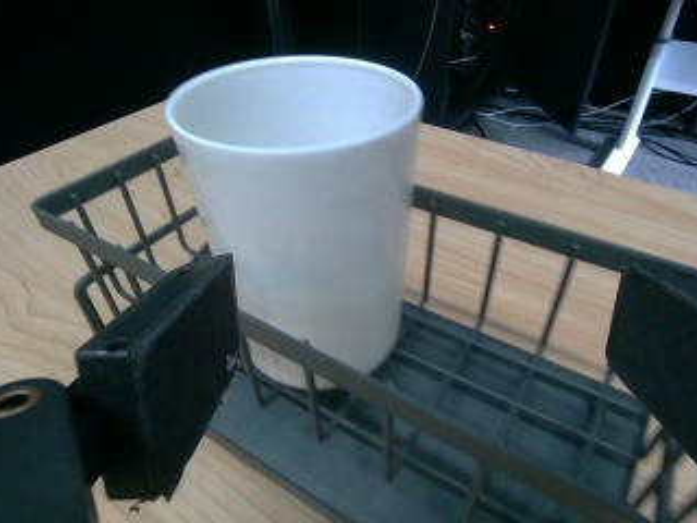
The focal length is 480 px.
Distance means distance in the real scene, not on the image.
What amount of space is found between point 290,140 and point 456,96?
1.683 meters

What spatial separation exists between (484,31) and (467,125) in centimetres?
35.7

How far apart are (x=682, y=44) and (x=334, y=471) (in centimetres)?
174.0

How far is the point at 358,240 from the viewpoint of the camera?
134 millimetres

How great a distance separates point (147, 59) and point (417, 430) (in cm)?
120.7

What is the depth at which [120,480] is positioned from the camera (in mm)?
67

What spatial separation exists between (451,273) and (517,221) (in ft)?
0.438

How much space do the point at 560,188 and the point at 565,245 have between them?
23.8 centimetres

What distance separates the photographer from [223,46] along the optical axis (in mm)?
1298

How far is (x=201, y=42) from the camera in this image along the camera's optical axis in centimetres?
124.2

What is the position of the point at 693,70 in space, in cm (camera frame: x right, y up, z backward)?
(106.4, 58.8, -138.6)

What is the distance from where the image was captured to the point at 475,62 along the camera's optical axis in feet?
5.680

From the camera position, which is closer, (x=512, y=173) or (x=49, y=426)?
(x=49, y=426)

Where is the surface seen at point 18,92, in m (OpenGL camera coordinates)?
(-0.650, 0.334, -0.968)

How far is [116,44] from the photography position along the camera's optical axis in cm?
107.9

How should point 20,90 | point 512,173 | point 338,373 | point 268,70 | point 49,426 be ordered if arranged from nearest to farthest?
point 49,426 < point 338,373 < point 268,70 < point 512,173 < point 20,90

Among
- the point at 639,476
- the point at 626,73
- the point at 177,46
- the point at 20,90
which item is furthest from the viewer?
the point at 626,73

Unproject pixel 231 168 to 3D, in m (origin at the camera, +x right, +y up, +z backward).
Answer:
(-0.028, 0.023, -0.117)

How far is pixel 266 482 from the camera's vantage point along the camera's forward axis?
0.664 feet

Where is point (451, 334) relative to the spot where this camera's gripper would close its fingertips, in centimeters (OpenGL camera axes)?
(3.1, -2.6, -9.7)

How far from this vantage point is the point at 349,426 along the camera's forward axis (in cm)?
18.4

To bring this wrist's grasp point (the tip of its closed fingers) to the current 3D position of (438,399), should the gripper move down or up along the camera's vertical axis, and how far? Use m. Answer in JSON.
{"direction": "down", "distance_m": 0.050}

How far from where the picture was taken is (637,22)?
5.419 ft

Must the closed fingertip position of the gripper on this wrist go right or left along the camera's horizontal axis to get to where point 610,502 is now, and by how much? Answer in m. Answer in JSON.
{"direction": "right", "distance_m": 0.038}

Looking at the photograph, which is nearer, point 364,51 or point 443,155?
point 443,155

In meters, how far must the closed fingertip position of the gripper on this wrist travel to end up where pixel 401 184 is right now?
0.037

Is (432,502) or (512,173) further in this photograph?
(512,173)
